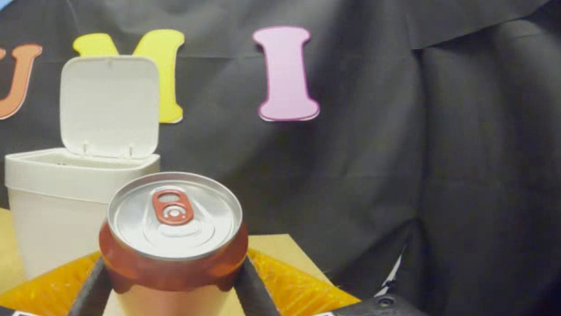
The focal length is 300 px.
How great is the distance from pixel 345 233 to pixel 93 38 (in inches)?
40.60

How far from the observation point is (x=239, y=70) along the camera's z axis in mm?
768

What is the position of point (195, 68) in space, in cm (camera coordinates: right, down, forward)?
(-23.1, -28.4, 75.5)

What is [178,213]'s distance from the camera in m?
0.112

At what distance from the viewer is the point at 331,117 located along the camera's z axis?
813 mm

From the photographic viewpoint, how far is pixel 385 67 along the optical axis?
0.816 meters

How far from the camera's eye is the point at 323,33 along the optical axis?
0.774 m

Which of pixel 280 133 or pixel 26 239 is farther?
pixel 280 133

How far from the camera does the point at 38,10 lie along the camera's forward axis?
2.016 ft

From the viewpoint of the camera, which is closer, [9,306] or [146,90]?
[9,306]

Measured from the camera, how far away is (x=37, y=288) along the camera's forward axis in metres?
0.073

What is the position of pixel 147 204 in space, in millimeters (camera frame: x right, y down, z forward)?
(-54, 23, 112)

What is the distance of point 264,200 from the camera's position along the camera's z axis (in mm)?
825

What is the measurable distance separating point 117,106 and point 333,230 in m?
0.707

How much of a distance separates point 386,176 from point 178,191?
822 mm

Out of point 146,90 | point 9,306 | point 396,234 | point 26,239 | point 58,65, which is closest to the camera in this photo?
point 9,306

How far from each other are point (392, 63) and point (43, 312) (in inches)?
37.35

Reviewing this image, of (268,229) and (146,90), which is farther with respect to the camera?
(268,229)

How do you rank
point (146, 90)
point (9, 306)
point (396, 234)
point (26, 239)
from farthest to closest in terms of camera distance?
point (396, 234) → point (146, 90) → point (26, 239) → point (9, 306)

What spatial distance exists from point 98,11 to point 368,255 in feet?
4.075

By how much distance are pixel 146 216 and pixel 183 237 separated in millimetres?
19

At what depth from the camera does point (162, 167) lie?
29.64 inches

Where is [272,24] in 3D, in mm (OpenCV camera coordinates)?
(1, -431, 768)
